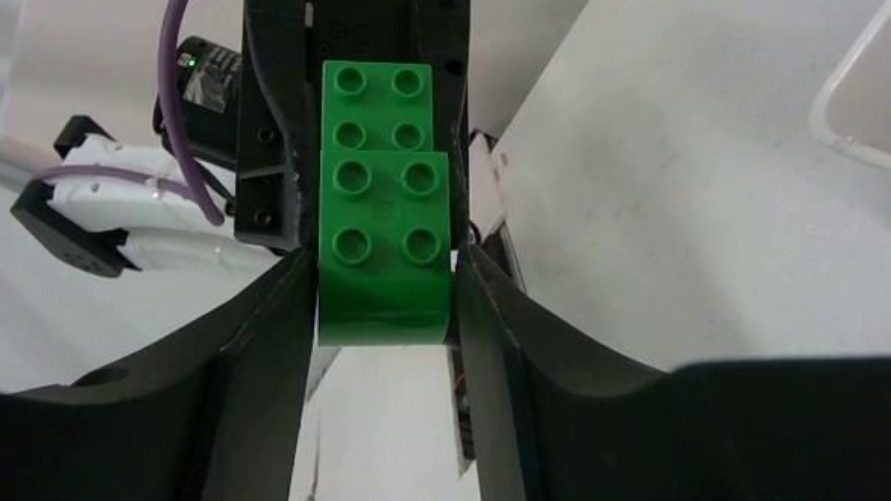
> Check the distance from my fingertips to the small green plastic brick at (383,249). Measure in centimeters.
0.9
